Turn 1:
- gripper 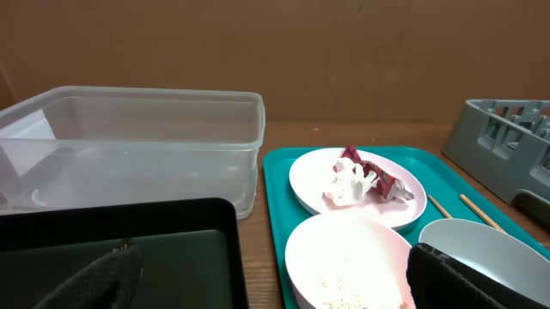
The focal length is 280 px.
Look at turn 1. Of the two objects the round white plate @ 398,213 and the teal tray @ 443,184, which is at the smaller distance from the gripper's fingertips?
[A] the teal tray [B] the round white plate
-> B
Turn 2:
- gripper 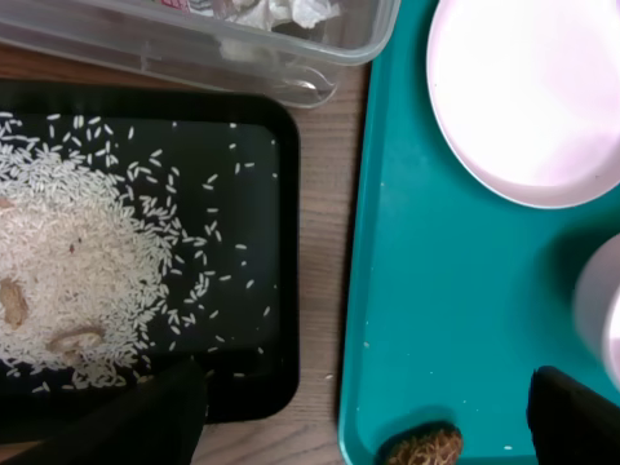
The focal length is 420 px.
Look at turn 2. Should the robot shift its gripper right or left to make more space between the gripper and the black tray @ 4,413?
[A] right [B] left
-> A
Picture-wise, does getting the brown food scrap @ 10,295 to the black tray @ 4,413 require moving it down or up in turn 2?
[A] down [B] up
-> A
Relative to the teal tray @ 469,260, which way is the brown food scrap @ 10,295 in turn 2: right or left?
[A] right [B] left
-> B
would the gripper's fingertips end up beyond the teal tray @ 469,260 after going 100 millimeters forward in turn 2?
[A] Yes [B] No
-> B
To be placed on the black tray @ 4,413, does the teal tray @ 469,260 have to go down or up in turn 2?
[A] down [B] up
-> A
